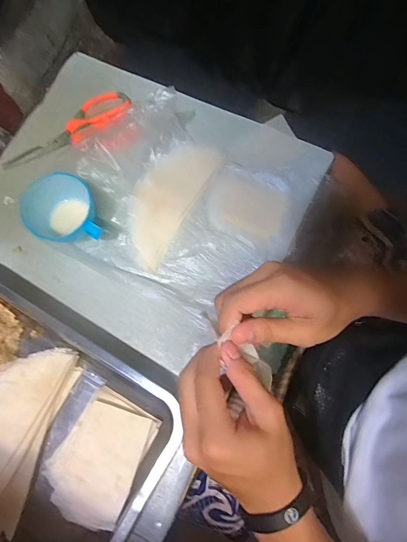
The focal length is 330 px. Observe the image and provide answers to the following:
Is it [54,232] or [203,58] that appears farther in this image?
[203,58]

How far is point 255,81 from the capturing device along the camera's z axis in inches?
43.74

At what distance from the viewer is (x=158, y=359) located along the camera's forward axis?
416 millimetres

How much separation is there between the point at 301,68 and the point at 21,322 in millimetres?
1045

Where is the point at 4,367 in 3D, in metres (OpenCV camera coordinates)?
(-0.235, 0.114, 0.394)

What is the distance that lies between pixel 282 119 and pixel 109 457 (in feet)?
1.632

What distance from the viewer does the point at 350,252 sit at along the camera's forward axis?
50.4cm

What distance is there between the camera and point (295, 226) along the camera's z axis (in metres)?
0.442

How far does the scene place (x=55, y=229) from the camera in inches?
17.46

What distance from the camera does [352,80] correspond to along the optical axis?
0.992 m

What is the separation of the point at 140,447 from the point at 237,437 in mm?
190

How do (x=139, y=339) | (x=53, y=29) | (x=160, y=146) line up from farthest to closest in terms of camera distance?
1. (x=53, y=29)
2. (x=160, y=146)
3. (x=139, y=339)

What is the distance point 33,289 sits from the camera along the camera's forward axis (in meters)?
0.441

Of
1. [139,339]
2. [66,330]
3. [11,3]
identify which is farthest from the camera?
[11,3]

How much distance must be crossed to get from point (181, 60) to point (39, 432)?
1262mm

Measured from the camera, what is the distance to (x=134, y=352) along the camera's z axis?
1.372 feet

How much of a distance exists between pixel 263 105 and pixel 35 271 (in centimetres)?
104.4

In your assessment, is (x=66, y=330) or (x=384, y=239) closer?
(x=66, y=330)

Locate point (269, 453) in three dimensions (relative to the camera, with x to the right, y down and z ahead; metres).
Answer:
(0.046, 0.127, 0.229)

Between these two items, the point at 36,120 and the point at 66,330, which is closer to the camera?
the point at 66,330

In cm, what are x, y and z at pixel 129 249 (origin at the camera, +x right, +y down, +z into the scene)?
(-10.0, -2.9, 44.8)

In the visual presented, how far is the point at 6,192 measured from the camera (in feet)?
1.560

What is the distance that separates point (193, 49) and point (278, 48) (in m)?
0.324
